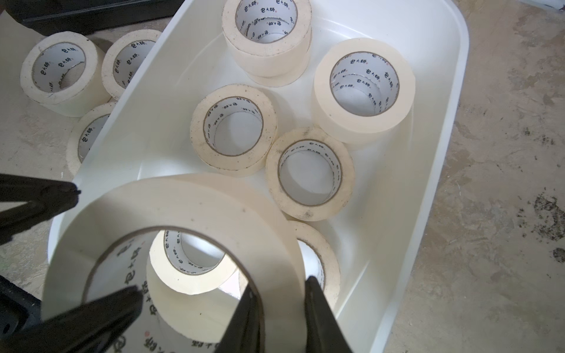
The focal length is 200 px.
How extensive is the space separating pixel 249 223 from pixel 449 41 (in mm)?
313

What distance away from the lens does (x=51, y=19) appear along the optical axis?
1.009ft

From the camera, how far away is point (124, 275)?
0.10 meters

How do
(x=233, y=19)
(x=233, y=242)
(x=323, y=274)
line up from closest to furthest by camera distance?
(x=233, y=242) → (x=323, y=274) → (x=233, y=19)

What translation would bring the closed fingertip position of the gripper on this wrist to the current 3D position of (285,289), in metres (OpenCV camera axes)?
(0.001, -0.010, -0.018)

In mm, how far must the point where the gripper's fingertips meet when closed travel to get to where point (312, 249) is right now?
144

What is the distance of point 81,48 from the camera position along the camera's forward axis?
30.0 cm

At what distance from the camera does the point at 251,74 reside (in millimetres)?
280

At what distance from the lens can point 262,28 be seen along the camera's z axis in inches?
12.58

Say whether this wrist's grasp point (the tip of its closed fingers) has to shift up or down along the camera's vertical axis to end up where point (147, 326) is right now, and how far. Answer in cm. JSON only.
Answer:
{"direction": "down", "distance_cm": 2.8}

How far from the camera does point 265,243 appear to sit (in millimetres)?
77

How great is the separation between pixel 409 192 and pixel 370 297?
0.11 metres

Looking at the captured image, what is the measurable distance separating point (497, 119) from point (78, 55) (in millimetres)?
667

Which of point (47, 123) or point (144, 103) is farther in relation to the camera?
point (47, 123)

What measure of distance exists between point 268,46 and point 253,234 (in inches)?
9.37

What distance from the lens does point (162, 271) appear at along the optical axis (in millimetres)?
229

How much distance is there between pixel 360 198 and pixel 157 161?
28.5 cm

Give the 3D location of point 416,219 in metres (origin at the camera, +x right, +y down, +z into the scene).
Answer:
(0.126, 0.037, 0.184)

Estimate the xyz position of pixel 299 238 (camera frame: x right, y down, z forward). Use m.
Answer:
(0.022, 0.067, 0.232)

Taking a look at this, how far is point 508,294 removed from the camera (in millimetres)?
252

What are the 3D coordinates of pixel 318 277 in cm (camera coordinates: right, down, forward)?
(4.7, 11.7, 24.6)

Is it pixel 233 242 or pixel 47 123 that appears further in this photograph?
pixel 47 123

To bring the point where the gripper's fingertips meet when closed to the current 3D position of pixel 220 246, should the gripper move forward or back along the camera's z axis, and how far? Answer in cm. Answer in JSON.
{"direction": "back", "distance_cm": 1.7}

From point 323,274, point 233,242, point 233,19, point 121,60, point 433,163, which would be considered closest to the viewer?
point 233,242

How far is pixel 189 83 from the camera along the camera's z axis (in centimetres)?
27.9

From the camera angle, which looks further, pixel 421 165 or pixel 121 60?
pixel 121 60

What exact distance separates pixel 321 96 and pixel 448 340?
1.044 feet
